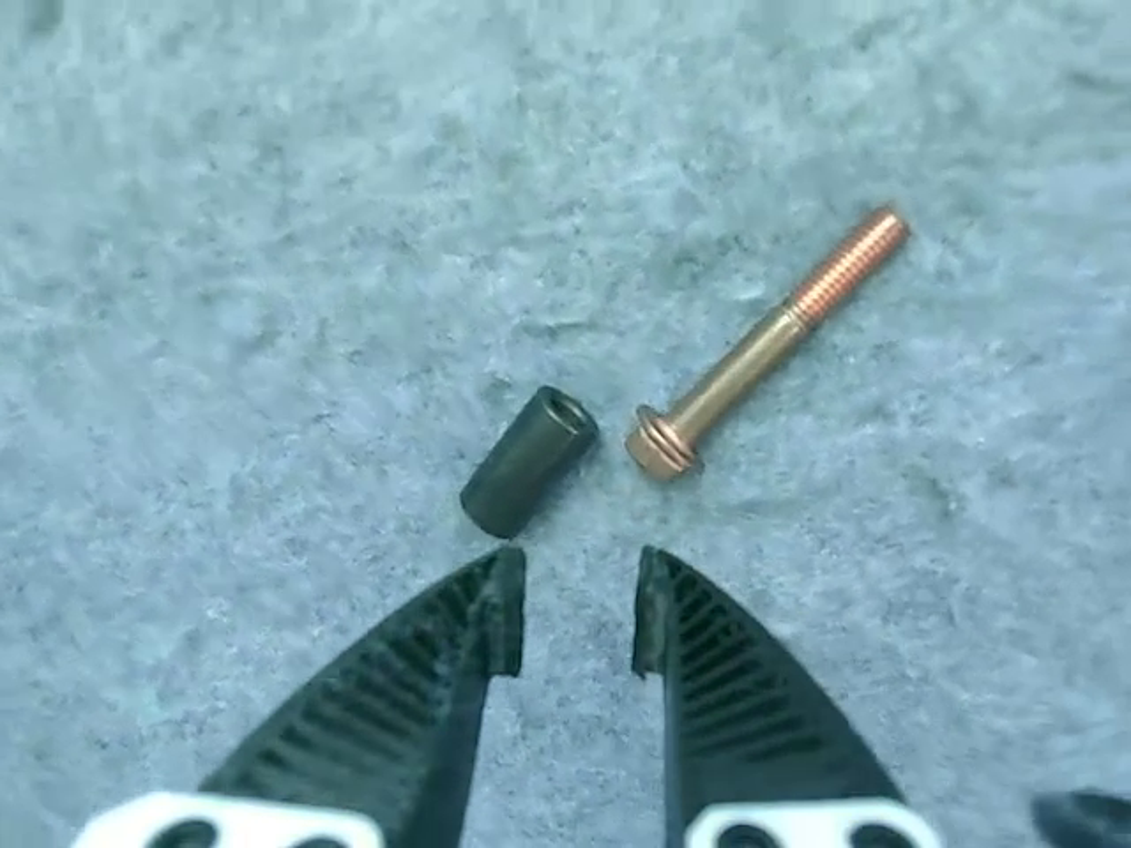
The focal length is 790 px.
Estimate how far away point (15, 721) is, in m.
0.263
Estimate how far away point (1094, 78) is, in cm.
15.1
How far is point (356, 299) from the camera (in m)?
0.197
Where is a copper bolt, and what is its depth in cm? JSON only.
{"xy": [766, 347], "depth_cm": 16.9}
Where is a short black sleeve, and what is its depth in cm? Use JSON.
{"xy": [531, 461], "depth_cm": 18.2}
